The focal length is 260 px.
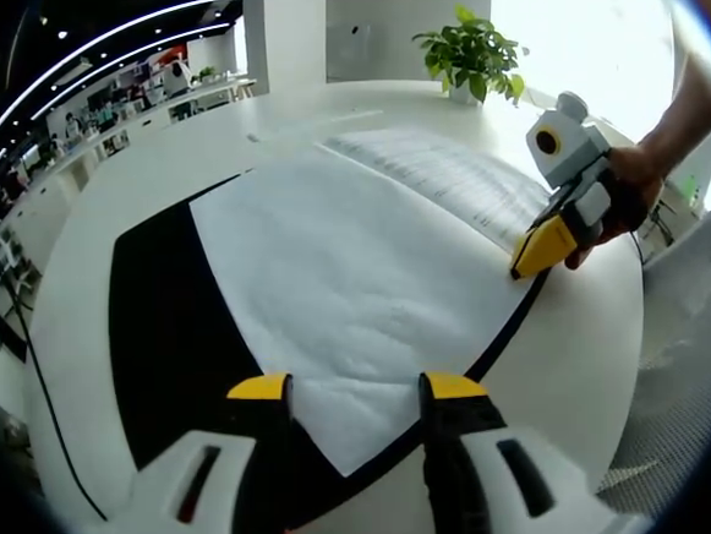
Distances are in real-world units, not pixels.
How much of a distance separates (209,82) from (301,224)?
15.380 feet

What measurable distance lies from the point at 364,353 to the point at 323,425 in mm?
45

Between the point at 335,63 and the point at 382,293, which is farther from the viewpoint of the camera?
the point at 335,63

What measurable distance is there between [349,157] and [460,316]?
0.222 meters

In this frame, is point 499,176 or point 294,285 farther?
point 499,176

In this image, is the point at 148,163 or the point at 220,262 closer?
the point at 220,262

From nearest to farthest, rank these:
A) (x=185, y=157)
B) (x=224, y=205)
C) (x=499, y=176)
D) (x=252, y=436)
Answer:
(x=252, y=436) < (x=224, y=205) < (x=499, y=176) < (x=185, y=157)

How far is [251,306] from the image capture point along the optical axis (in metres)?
0.155

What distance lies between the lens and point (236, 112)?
23.36 inches

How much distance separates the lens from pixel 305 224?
8.16 inches

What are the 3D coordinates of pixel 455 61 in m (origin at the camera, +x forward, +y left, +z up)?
(0.572, -0.316, 0.638)

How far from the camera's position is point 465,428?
0.061 m

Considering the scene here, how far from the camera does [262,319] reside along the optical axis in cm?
14.8

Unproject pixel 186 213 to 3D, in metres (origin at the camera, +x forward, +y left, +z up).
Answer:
(0.232, 0.183, 0.056)

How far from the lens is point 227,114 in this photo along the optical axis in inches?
23.05

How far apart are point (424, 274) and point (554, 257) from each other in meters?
0.093

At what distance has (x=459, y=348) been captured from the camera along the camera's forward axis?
133mm

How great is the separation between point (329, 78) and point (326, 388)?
395.8cm

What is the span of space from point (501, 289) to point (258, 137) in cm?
42.9

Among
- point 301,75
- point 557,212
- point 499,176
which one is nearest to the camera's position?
point 557,212

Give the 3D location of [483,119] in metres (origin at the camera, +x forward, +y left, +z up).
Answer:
(0.537, -0.340, 0.385)

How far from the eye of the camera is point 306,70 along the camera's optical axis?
7.253ft

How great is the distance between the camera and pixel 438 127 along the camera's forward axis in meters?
0.426
